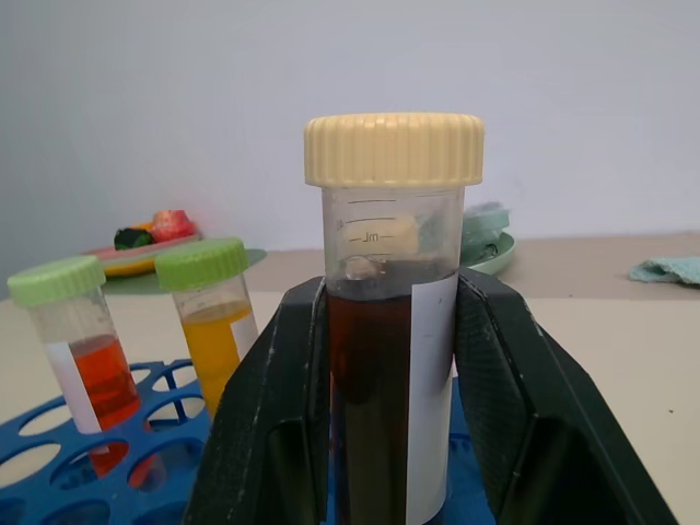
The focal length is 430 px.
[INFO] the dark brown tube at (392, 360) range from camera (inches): 3.2
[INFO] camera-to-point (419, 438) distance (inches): 3.4
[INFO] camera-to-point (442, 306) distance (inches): 3.2
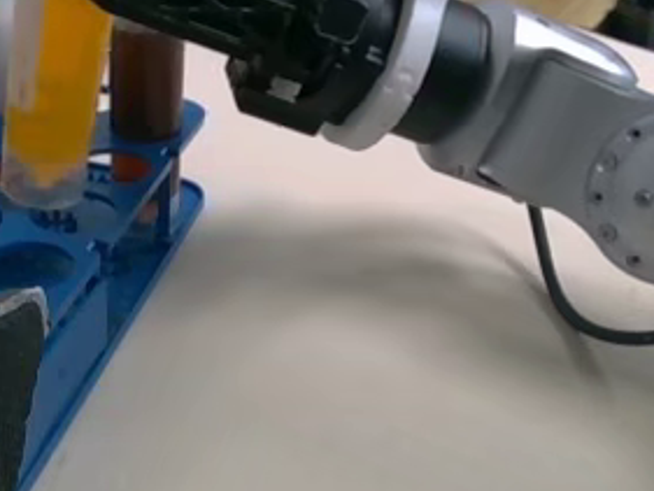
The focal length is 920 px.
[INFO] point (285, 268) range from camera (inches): 13.9
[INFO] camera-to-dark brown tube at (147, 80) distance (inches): 13.0
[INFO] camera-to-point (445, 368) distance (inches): 12.2
